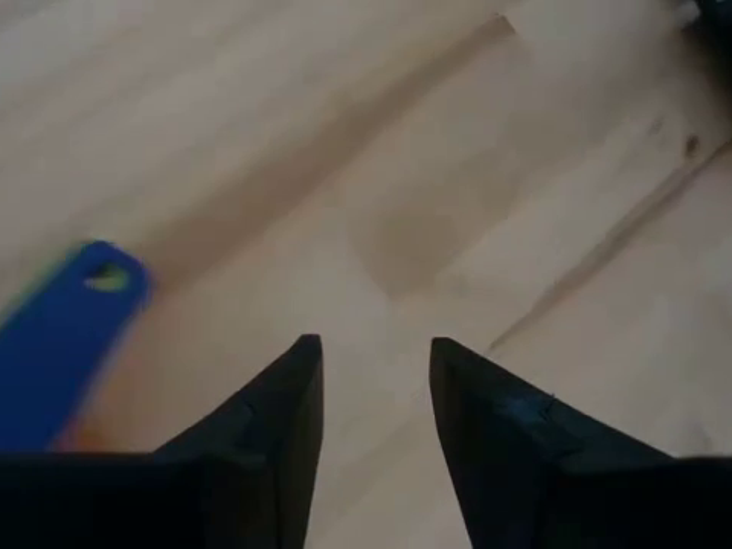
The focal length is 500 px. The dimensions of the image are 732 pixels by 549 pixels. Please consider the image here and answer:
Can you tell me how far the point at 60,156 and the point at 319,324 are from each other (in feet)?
0.462

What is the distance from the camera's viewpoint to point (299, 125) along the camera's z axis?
0.803ft

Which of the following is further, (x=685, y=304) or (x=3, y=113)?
(x=685, y=304)

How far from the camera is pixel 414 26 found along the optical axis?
0.267 metres

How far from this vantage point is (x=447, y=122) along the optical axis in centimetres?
26.6

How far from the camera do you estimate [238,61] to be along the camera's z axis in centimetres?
24.0

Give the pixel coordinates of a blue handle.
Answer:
[29,366]

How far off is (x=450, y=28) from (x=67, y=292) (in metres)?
0.232

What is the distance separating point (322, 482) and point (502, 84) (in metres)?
0.229

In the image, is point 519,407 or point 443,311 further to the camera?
point 443,311

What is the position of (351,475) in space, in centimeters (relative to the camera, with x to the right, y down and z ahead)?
(-0.7, 9.6, 23.3)

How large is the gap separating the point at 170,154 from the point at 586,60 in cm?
23.9

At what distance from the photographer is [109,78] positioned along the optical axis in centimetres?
22.4

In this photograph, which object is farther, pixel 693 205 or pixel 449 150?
pixel 693 205

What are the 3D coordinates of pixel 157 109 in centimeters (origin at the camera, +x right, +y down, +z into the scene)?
(-9.8, -7.8, 22.8)

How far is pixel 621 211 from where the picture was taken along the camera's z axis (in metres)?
0.288

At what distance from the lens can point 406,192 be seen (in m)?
0.255

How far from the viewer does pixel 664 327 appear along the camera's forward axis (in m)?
0.287
